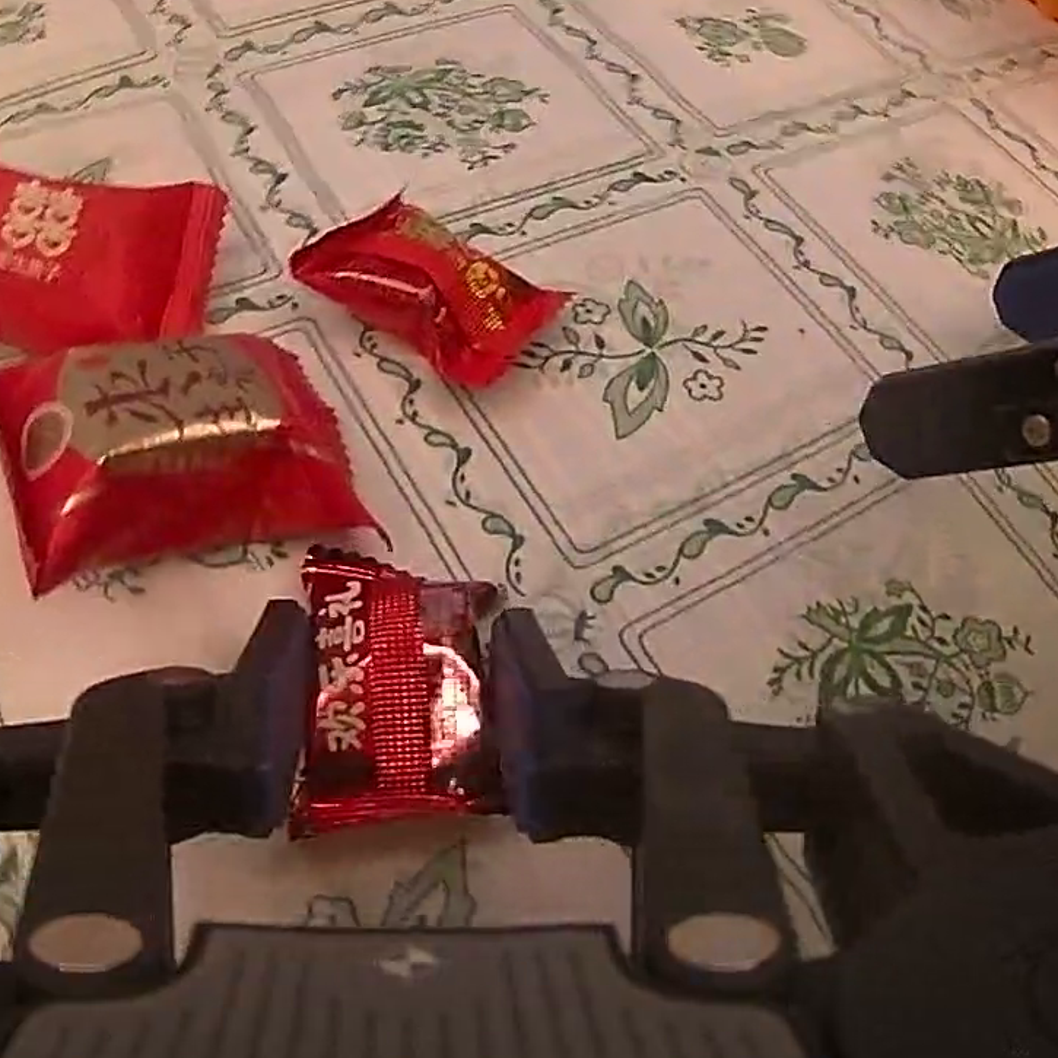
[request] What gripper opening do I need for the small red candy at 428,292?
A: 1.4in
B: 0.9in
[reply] B
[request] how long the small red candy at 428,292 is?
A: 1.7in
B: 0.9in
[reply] A
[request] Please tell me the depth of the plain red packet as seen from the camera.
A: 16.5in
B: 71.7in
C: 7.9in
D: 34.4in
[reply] C
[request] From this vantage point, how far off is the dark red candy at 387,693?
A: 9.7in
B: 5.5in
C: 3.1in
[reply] B
